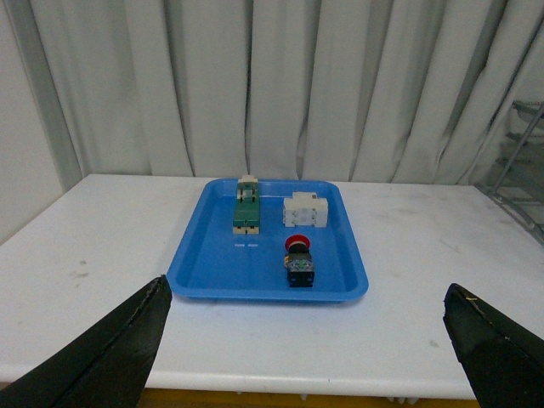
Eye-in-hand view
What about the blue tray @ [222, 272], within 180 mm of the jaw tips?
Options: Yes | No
No

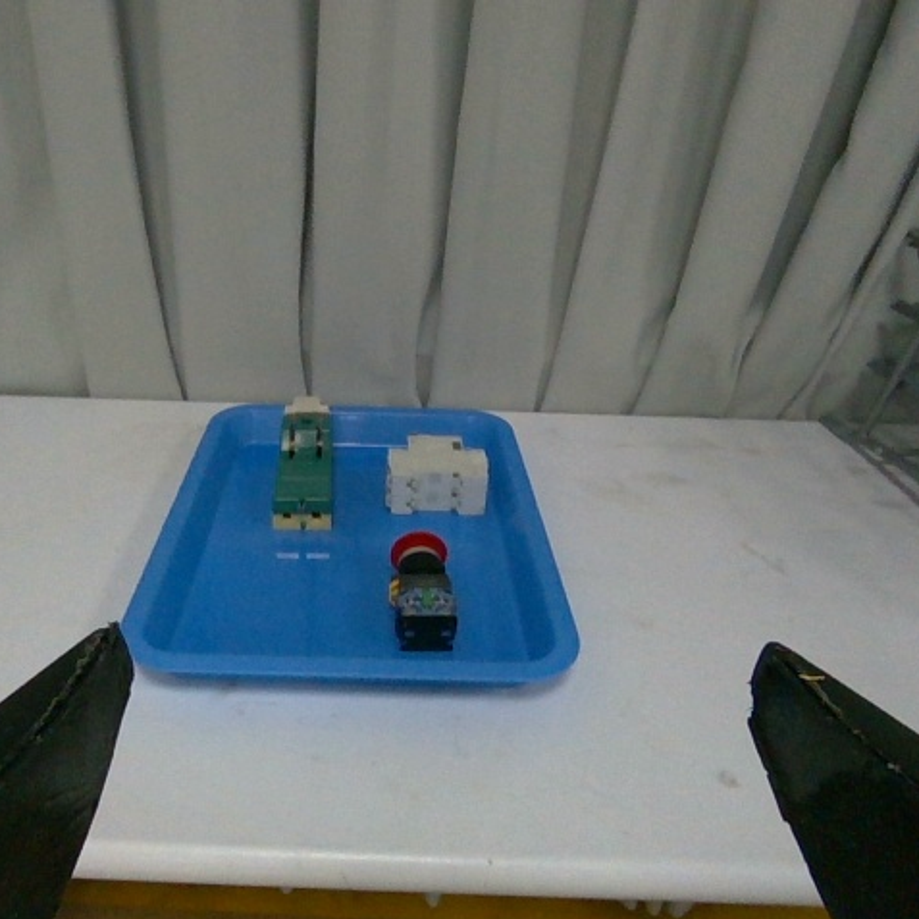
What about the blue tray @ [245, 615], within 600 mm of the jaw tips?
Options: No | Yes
Yes

